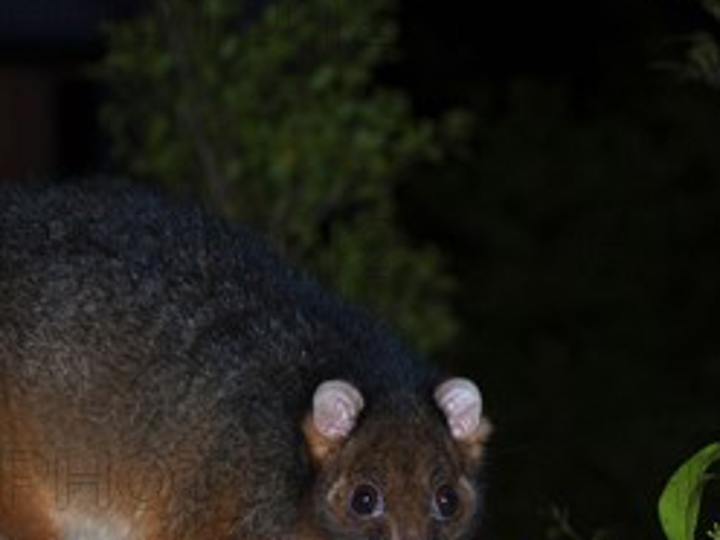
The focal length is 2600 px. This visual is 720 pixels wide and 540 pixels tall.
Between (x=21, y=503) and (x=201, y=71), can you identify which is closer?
(x=21, y=503)

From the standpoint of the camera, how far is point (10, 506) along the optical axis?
11.3 feet

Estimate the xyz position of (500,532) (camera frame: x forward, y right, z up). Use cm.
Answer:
(863, 47, -87)

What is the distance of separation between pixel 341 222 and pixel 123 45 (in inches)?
30.2

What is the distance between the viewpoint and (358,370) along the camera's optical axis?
12.4 feet

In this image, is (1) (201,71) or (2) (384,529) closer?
(2) (384,529)

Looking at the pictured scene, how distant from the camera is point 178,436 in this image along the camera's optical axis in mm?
3644

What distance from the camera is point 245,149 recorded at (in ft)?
21.3

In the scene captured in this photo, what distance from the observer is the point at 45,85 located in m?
7.74

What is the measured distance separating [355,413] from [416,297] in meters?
3.23

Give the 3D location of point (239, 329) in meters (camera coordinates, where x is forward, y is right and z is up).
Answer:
(3.72, -0.17, -0.09)

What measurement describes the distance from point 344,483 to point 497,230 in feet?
26.9

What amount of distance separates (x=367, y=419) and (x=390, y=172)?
3.08 metres

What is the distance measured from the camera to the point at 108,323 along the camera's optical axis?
3590 millimetres

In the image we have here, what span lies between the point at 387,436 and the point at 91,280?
478 millimetres

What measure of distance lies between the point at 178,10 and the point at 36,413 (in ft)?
10.4

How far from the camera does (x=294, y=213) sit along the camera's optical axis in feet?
21.3

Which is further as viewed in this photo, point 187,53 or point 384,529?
point 187,53

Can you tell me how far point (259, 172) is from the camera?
6.53 meters

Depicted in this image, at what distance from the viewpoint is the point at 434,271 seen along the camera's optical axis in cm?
696

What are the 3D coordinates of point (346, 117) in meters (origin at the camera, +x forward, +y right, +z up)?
(6.51, -0.03, 0.38)
